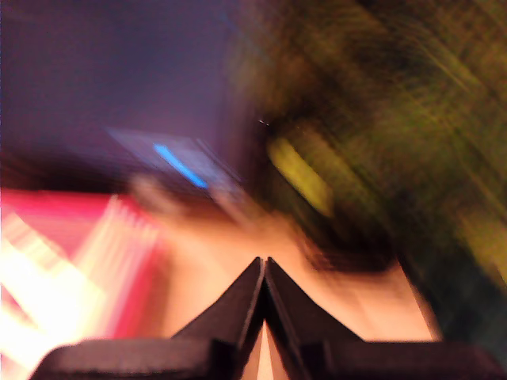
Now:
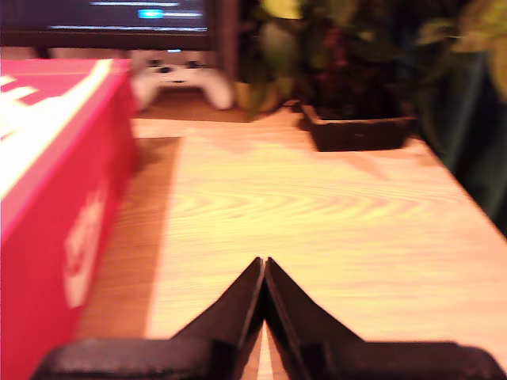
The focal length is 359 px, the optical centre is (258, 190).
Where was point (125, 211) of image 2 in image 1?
hidden
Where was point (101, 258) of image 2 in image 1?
out of view
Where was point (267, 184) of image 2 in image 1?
hidden
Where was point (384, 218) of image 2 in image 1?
out of view
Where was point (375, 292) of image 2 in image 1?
out of view
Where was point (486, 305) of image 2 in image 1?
out of view
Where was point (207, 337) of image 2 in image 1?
on the gripper
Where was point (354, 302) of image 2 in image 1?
out of view
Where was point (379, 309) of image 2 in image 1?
out of view
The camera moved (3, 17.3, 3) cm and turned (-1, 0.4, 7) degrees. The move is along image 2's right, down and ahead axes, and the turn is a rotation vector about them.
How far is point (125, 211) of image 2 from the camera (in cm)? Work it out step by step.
Match in image 1: hidden, so can't triangulate
Estimated depth ≈ 35.3 cm
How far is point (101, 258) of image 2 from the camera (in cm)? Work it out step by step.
Match in image 1: out of view, so can't triangulate
Estimated depth ≈ 30.0 cm
